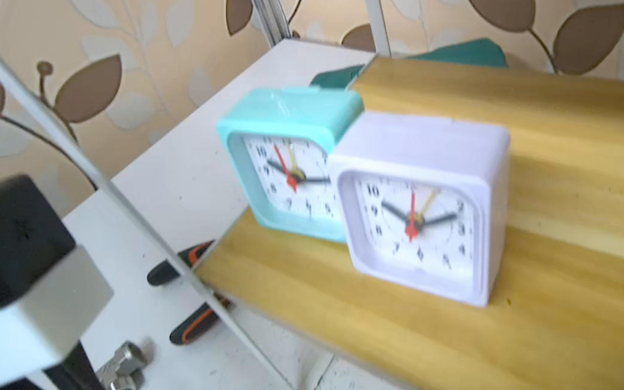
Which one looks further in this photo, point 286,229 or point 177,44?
point 177,44

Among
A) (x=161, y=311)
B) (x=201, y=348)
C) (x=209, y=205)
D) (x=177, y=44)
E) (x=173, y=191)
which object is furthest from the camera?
(x=177, y=44)

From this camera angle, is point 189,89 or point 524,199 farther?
point 189,89

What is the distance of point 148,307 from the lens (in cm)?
43.8

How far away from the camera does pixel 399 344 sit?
0.515 ft

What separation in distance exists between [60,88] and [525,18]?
61.8 centimetres

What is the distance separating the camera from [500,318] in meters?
0.15

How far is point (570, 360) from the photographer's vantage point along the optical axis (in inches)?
5.13

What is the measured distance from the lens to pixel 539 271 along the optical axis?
6.11 inches

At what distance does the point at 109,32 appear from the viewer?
62.3 centimetres

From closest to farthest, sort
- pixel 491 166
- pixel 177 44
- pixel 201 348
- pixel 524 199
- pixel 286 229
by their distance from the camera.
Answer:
1. pixel 491 166
2. pixel 524 199
3. pixel 286 229
4. pixel 201 348
5. pixel 177 44

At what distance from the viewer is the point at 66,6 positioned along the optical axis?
0.58m

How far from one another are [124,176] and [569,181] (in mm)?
585

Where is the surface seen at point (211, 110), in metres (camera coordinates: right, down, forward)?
(-0.155, -0.127, 0.687)

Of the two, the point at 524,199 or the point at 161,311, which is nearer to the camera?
the point at 524,199

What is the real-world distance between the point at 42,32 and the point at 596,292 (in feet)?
2.17

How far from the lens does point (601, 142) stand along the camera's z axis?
186 mm

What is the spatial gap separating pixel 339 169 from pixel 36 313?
0.10m

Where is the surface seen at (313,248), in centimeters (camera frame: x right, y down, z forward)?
(0.2, 2.5, 20.4)

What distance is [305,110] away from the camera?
6.81 inches

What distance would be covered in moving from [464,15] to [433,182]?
0.50m

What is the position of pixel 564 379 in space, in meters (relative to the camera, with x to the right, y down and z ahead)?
(0.088, 0.060, 0.128)

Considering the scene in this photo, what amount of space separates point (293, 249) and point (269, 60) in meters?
0.60
